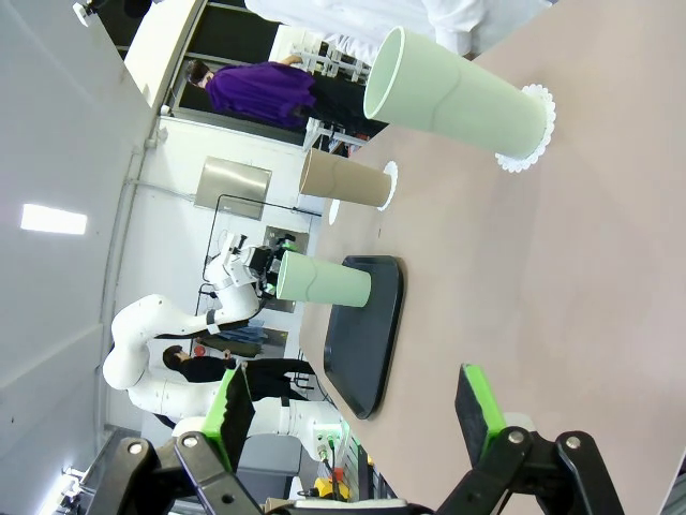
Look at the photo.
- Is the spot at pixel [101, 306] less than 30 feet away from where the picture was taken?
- yes
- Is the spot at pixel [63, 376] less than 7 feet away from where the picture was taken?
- no
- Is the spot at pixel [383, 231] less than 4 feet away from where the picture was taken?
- yes
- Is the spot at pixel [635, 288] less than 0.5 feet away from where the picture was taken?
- no
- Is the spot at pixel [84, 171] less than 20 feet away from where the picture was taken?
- yes
